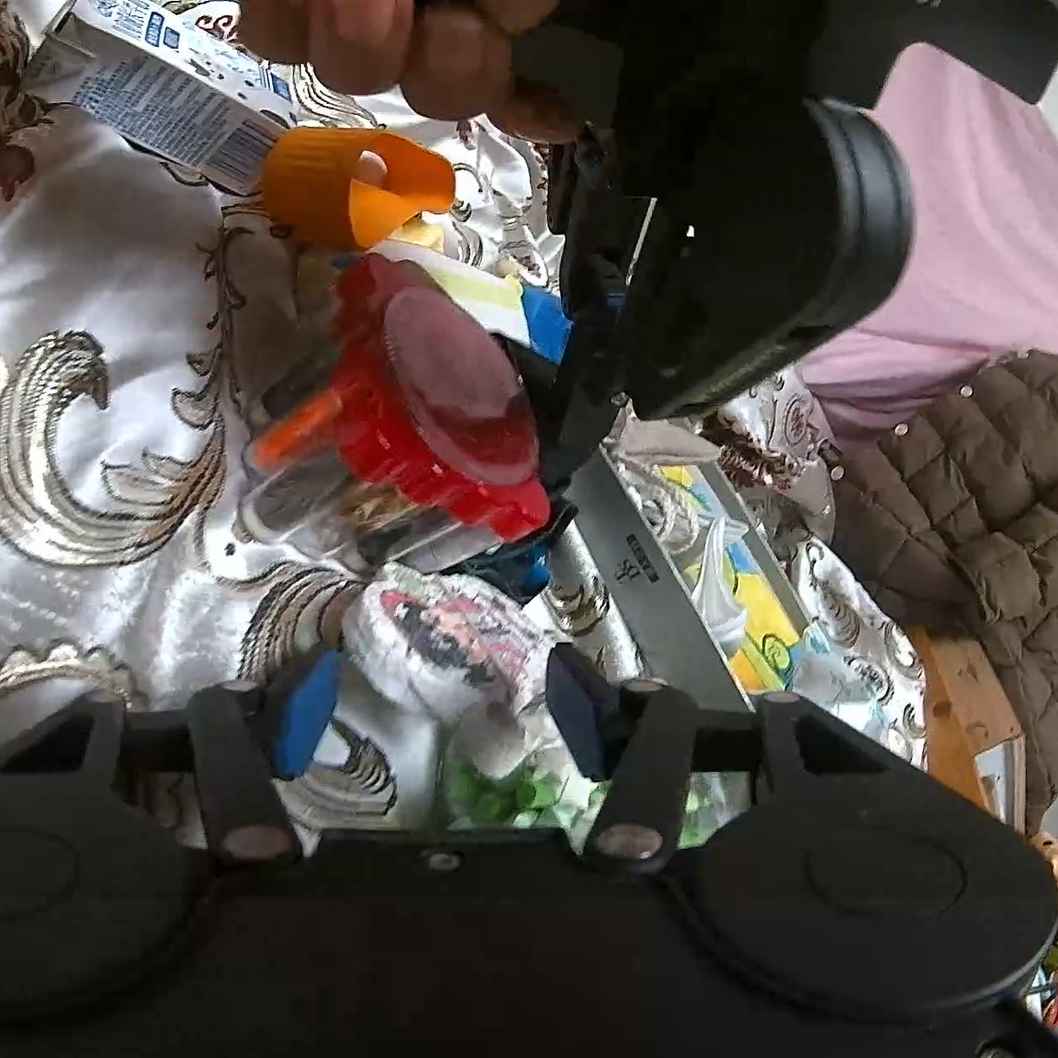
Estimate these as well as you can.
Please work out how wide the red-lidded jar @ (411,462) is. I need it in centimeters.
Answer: 8 cm
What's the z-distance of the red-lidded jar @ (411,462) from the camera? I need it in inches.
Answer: 6 in
